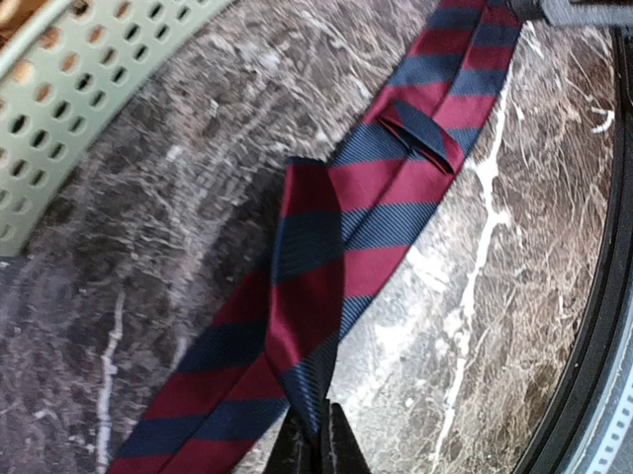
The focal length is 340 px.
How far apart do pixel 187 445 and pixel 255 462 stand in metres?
0.033

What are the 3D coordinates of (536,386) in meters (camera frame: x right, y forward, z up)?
(0.136, 0.156, -0.088)

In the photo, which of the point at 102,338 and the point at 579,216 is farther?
the point at 579,216

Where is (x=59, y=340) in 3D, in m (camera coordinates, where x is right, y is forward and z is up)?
(-0.121, 0.130, -0.050)

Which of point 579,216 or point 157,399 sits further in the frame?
point 579,216

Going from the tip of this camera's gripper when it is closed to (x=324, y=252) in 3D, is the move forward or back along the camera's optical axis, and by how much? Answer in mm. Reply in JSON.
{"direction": "forward", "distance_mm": 18}

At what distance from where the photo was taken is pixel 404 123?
15.2 centimetres

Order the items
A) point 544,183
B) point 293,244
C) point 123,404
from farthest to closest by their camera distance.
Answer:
point 544,183, point 123,404, point 293,244

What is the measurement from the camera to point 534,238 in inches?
6.59

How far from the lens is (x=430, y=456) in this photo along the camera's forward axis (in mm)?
144

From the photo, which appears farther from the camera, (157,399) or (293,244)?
(157,399)

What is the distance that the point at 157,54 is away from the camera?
0.465 feet

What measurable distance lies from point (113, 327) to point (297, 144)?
0.400 ft

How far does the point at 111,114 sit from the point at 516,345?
24.5cm

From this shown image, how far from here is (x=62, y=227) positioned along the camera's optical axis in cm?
13.7

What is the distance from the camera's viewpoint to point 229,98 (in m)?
0.156

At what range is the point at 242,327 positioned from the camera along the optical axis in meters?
0.142

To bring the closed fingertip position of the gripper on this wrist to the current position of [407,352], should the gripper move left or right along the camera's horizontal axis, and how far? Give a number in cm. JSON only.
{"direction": "right", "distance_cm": 4.5}

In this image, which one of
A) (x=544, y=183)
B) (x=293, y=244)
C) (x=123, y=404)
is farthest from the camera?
(x=544, y=183)

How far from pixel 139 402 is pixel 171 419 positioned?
0.017 meters

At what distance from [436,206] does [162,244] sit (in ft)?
0.426

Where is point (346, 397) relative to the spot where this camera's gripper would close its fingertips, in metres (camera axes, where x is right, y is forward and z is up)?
(0.015, 0.052, -0.019)

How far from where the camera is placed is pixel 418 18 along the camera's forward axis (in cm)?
17.8

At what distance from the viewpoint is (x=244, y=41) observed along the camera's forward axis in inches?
6.34

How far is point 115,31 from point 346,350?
169mm

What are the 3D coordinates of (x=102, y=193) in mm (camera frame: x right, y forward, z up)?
(-99, 142, 22)

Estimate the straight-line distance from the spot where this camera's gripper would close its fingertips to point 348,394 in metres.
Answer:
0.057
